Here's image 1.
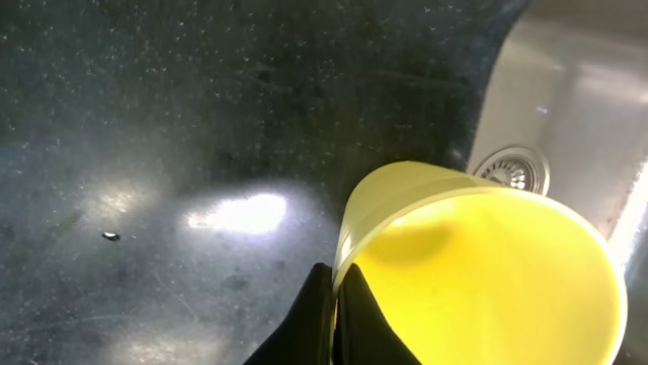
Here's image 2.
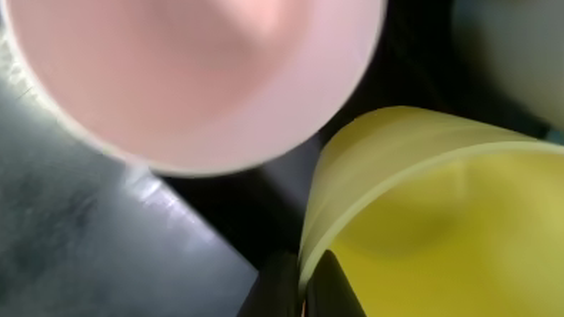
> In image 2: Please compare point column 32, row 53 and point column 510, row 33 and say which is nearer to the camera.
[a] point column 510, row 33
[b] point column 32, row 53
b
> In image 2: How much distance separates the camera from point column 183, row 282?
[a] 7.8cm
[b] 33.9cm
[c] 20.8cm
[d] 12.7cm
c
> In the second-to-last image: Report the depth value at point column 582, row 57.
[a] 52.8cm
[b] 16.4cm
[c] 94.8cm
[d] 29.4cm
b
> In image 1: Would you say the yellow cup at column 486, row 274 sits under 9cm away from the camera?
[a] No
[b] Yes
a
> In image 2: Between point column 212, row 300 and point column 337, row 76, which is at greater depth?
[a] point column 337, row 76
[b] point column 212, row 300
b
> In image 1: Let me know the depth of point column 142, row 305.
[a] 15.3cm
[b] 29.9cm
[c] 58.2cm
a
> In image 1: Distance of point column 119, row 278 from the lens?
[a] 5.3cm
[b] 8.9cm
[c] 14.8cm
c
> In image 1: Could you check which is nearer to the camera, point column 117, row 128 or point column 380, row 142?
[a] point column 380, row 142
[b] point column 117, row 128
b
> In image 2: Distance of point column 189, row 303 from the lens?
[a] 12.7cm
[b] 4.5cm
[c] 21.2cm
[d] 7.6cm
c
